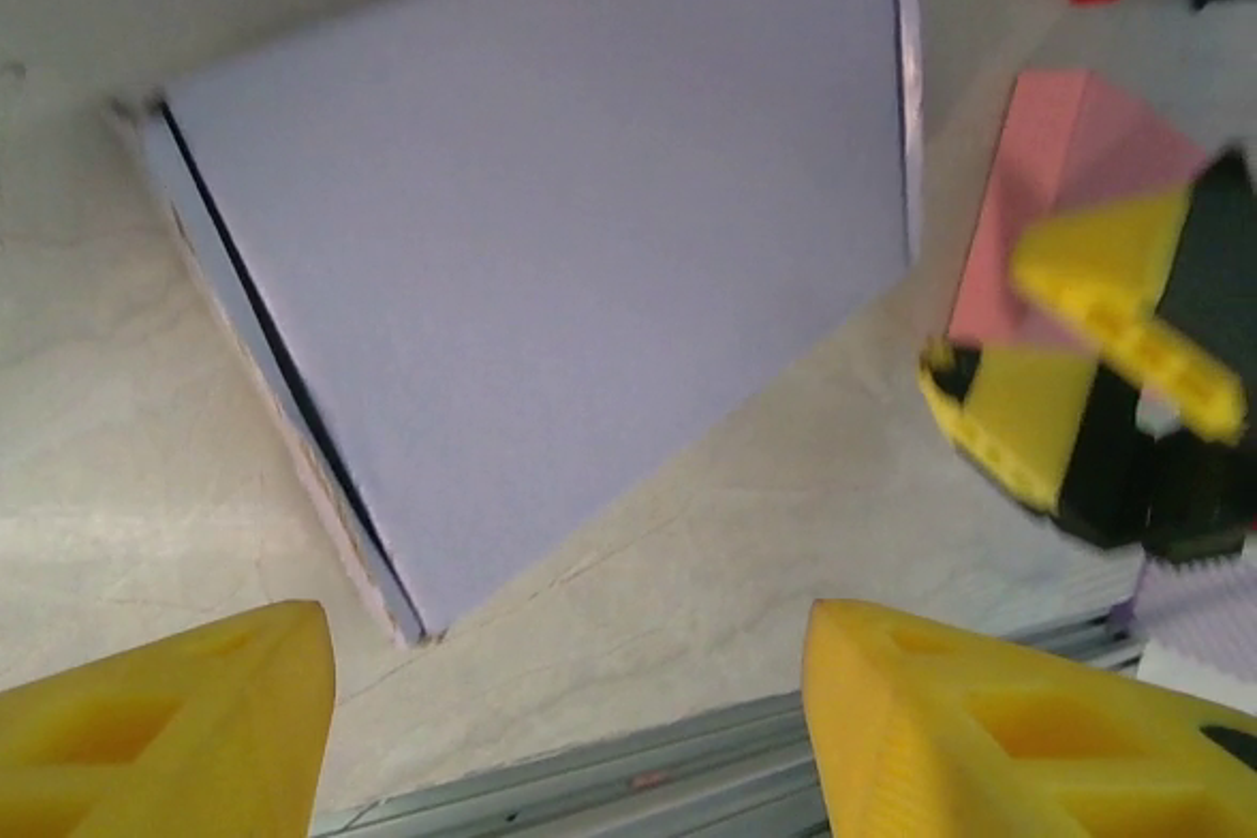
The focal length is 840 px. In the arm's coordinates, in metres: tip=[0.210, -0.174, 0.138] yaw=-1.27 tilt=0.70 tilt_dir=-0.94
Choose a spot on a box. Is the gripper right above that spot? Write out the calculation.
Box: at (526, 212)
Where the gripper would land: (222, 386)
Offset right in the image ~ 0.055 m
Offset up in the image ~ 0.038 m
Image right, in the arm's axes = (cos(yaw), sin(yaw)) = (cos(-1.27), sin(-1.27)) = (0.296, -0.955)
Image up, in the arm's axes = (-sin(yaw), cos(yaw)) = (0.955, 0.296)
Move = offset right * image right + offset up * image up = 0.055 * (0.296, -0.955) + 0.038 * (0.955, 0.296) = (0.053, -0.041) m
Goal = tip + move = (0.210, -0.174) + (0.053, -0.041) = (0.263, -0.215) m
Length of the move = sqrt(0.053**2 + (-0.041)**2) = 0.067 m
Lined up (within 0.02 m)? 0.067 >= 0.02, so no
